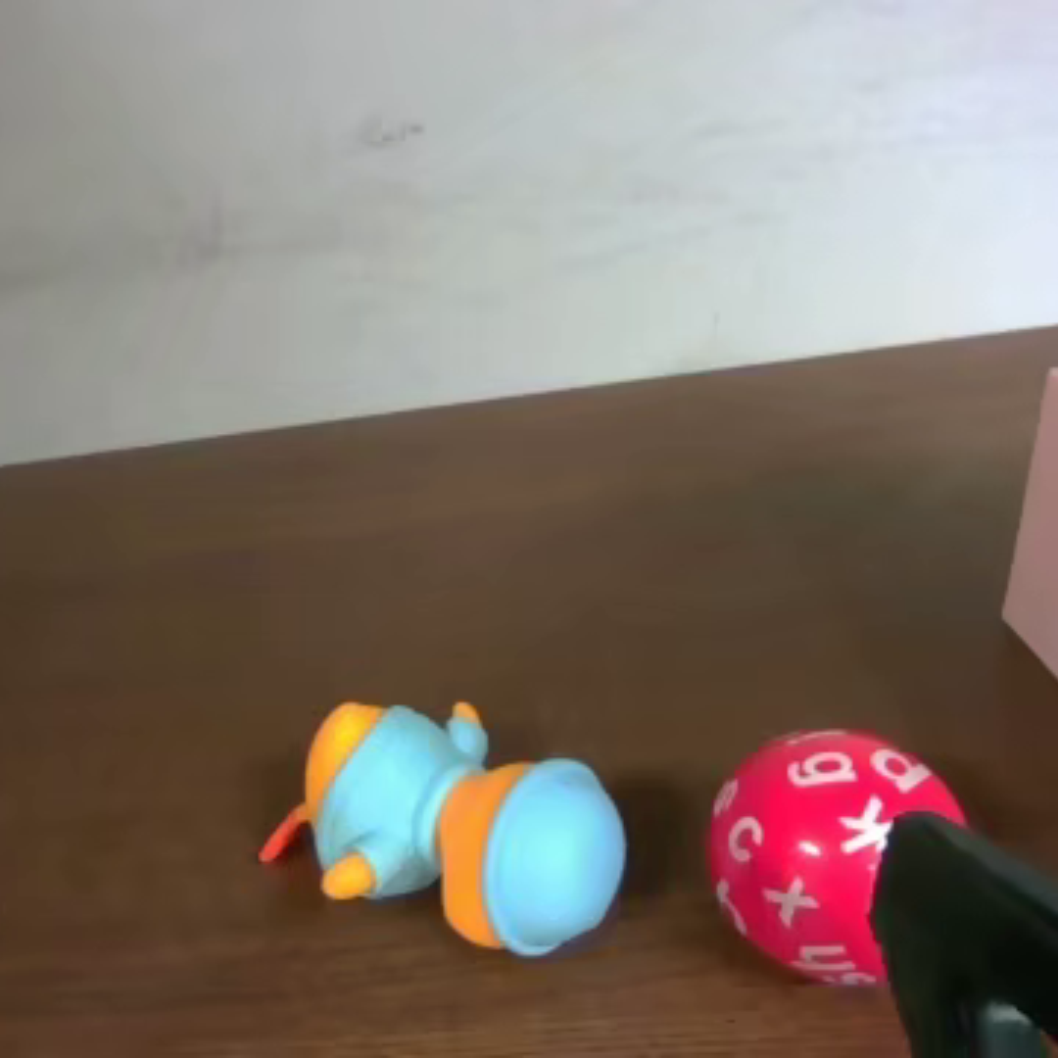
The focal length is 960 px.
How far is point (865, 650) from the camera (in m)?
0.363
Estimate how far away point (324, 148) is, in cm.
55.0
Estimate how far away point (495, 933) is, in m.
0.257
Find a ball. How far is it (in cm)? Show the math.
Position in the image: (824, 853)
Endpoints: (766, 955), (877, 737)
Size in pixels = √((877 - 766)² + (955 - 737)²) = 245 px
Actual size ≈ 6.3 cm
Depth = focal length × actual size / size in pixels = 960 × 6.3 / 245 = 24.7 cm
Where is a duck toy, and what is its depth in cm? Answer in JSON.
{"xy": [477, 833], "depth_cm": 26.2}
